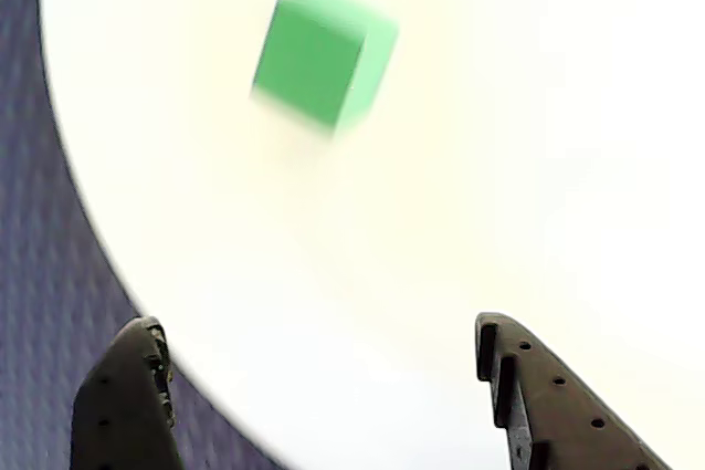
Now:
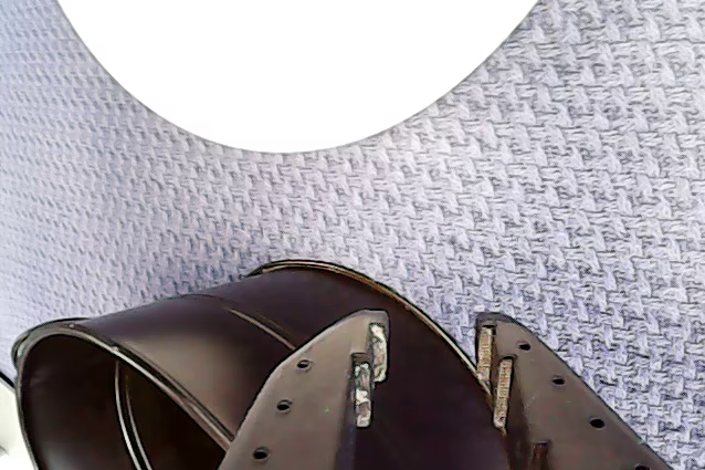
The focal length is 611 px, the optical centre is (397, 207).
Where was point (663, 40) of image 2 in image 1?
out of view
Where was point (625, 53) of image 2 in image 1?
out of view
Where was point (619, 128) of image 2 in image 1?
out of view
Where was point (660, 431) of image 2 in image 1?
out of view
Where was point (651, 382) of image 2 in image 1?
out of view
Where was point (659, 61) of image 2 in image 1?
out of view
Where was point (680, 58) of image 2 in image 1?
out of view
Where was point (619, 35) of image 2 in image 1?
out of view
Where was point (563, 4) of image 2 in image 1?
out of view
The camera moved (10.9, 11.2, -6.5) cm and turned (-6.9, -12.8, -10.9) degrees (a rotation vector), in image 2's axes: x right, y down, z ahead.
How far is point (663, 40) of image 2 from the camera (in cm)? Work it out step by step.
In image 1: out of view, so can't triangulate
Depth ≈ 13.6 cm
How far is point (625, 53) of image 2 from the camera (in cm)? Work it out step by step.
In image 1: out of view, so can't triangulate
Depth ≈ 14.3 cm
